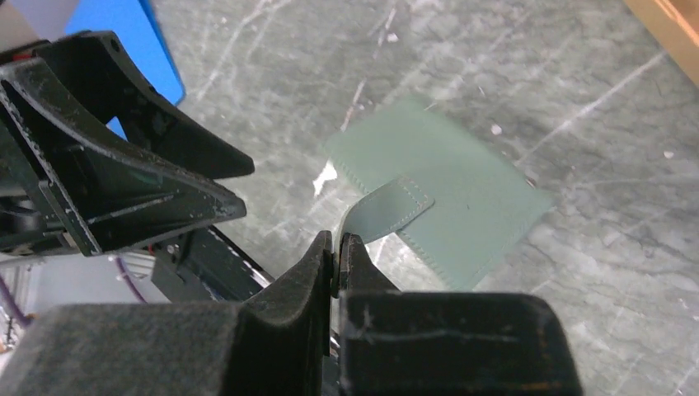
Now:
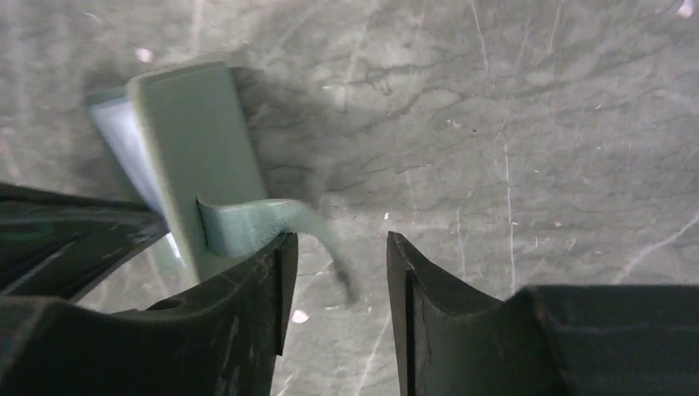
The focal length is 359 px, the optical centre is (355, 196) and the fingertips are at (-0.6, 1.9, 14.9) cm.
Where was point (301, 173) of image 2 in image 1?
[544, 259]
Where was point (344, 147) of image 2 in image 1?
[589, 265]
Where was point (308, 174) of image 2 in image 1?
[548, 263]
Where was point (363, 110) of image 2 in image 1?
[622, 254]
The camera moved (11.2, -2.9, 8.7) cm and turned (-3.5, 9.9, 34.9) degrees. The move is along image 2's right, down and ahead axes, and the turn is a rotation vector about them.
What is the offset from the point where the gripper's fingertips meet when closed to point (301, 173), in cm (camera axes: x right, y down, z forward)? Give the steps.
Match in image 1: (544, 259)
Lens distortion: small
With the camera's turn undone = (544, 259) rotated by (3.5, -9.9, -34.9) degrees = (470, 141)
Parallax in x = 470 − 301 = 169 px
Pixels from centre = 470 − 355 = 115 px
Depth = (focal length × move right − pixels from centre × move ahead) ÷ parallax = (359 × 11.2 − 115 × 8.7) ÷ 169 = (4020.8 − 1000.5) ÷ 169 = 3020.3 ÷ 169 = 17.9 cm
Right of the camera = (x − centre x) × depth ÷ focal length = (301 − 355) × 17.9 ÷ 359 = -2.7 cm
Down from the camera = (y − centre y) × depth ÷ focal length = (173 − 196) × 17.9 ÷ 359 = -1.1 cm
Offset = (right, down, depth) − fingertips = (-2.7, -1.1, 17.9) − (-0.6, 1.9, 14.9) = (-2.1, -3.0, 3.0) cm
If I closed now, would that point be between the fingertips? no
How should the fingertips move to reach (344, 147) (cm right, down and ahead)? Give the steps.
Match in image 1: (589, 265)
Lens distortion: small
With the camera's turn undone = (589, 265) rotated by (3.5, -9.9, -34.9) degrees = (504, 123)
Parallax in x = 504 − 344 = 160 px
Pixels from centre = 504 − 355 = 149 px
Depth = (focal length × move right − pixels from centre × move ahead) ÷ parallax = (359 × 11.2 − 149 × 8.7) ÷ 160 = (4020.8 − 1296.3) ÷ 160 = 2724.5 ÷ 160 = 17.0 cm
Right of the camera = (x − centre x) × depth ÷ focal length = (344 − 355) × 17.0 ÷ 359 = -0.5 cm
Down from the camera = (y − centre y) × depth ÷ focal length = (147 − 196) × 17.0 ÷ 359 = -2.3 cm
Offset = (right, down, depth) − fingertips = (-0.5, -2.3, 17.0) − (-0.6, 1.9, 14.9) = (0.1, -4.2, 2.1) cm
If I closed now, would that point be between the fingertips? no
